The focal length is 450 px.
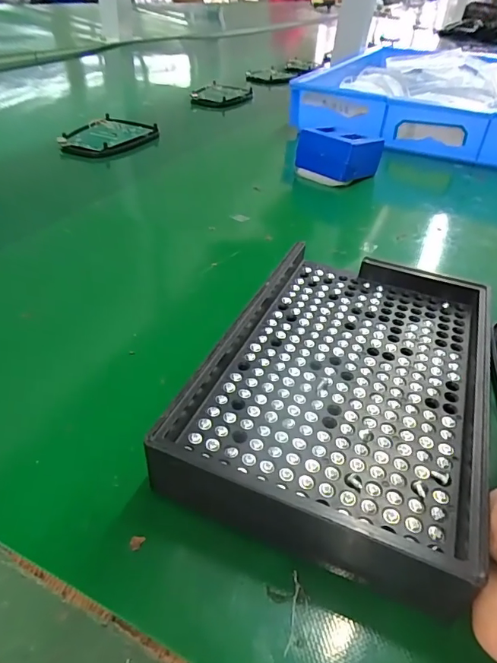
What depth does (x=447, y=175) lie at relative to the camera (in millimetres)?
422

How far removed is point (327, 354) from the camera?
0.17m

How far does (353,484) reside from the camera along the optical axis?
0.416ft

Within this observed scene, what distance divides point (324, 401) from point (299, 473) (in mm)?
31

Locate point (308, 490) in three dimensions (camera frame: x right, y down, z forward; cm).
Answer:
(1.7, 4.5, 12.5)

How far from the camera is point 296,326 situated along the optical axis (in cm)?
18.5

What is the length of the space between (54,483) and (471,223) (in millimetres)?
1136

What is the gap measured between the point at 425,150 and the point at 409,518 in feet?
1.30

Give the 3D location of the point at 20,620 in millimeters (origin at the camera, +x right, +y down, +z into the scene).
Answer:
(-56, 71, 109)

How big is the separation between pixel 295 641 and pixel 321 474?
0.04 metres

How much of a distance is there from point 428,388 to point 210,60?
4.178ft

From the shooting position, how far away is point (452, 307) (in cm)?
20.0

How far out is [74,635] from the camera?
0.11 m

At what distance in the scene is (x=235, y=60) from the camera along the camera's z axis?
4.015 feet

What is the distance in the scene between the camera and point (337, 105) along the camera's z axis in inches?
16.97

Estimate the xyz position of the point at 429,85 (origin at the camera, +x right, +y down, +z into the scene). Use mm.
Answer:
(227, -308, 558)

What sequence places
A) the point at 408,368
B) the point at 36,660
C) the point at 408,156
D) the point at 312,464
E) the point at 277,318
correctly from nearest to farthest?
the point at 36,660, the point at 312,464, the point at 408,368, the point at 277,318, the point at 408,156

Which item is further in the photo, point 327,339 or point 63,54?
point 63,54

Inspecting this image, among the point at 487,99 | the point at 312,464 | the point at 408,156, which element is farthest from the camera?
the point at 487,99

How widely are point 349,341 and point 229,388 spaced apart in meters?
0.06

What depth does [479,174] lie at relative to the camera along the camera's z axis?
0.41 meters

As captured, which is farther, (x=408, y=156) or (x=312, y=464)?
(x=408, y=156)

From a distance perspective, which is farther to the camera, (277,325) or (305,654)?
(277,325)
